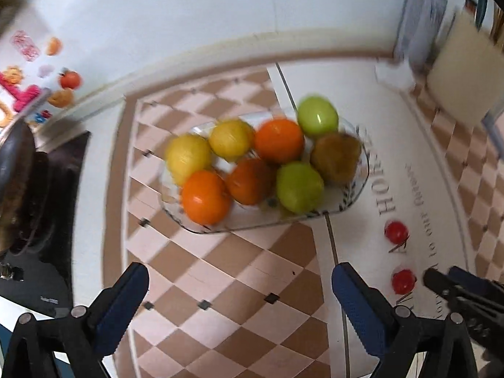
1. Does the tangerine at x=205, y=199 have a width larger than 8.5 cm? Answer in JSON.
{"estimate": false}
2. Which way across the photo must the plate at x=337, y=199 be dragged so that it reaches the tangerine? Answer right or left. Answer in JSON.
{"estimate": "left"}
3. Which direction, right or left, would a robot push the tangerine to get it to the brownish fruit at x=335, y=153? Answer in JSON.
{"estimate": "right"}
